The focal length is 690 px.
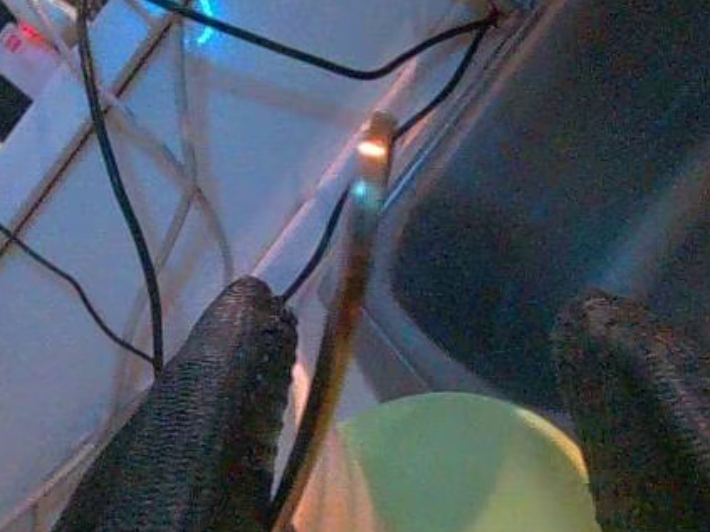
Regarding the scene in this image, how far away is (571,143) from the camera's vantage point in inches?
18.27

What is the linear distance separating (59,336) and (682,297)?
441mm

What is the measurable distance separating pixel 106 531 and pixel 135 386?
1.624ft

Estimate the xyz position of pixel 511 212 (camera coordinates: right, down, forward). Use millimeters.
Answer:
(105, -36, 460)

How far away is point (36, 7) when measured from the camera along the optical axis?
0.480 metres

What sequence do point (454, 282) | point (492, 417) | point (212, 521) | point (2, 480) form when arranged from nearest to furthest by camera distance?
point (212, 521)
point (492, 417)
point (454, 282)
point (2, 480)

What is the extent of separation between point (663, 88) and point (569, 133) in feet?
0.242

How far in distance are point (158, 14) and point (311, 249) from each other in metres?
0.202

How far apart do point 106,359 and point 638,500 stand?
49.9 centimetres

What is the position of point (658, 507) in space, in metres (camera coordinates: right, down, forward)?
(0.032, 0.026, 0.072)

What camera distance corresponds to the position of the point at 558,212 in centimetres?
46.5

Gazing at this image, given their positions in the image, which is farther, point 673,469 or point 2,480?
point 2,480

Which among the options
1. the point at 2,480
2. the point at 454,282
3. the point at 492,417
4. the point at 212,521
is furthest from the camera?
the point at 2,480

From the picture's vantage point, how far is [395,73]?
528 millimetres

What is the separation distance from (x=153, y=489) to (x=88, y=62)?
1.497ft

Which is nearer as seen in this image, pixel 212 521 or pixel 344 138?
pixel 212 521

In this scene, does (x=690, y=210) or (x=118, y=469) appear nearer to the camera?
(x=118, y=469)

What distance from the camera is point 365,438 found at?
224 millimetres

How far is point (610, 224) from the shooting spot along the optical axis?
469 mm

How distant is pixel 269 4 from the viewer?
504 millimetres

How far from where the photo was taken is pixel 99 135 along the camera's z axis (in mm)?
444

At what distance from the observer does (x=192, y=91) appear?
1.656 feet

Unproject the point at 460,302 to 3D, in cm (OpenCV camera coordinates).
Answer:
(6.4, 2.3, 41.6)
